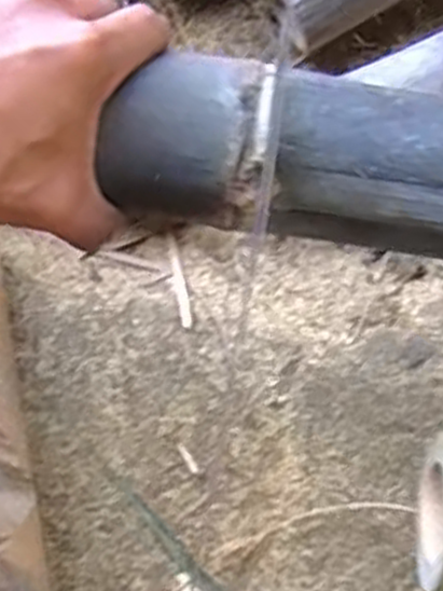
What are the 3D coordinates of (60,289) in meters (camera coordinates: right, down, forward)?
(-0.108, -0.005, 0.594)

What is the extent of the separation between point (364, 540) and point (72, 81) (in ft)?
1.18

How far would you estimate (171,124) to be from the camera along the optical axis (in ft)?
1.09

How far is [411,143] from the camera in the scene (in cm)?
34.2

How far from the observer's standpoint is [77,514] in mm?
561

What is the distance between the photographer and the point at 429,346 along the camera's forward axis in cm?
56.7

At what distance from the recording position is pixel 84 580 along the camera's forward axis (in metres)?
0.55

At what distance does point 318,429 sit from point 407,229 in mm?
229

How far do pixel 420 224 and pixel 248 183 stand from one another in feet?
0.25

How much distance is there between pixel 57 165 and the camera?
31.2cm

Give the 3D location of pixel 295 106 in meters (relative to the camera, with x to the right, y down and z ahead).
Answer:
(0.030, -0.076, 0.340)

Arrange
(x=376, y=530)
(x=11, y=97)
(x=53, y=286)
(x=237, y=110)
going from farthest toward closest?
(x=53, y=286) → (x=376, y=530) → (x=237, y=110) → (x=11, y=97)

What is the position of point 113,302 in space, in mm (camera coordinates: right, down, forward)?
(-72, 4, 590)

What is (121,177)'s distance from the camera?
0.34m

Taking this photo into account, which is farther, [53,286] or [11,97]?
[53,286]

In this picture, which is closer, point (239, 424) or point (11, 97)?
point (11, 97)

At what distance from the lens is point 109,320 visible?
0.58 meters

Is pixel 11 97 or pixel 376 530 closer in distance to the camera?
pixel 11 97

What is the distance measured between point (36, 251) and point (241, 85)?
313mm

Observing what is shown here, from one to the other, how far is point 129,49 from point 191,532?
0.33m

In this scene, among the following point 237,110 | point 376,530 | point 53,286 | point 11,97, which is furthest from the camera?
point 53,286

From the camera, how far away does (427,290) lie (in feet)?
1.95

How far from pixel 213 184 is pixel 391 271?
0.932 ft
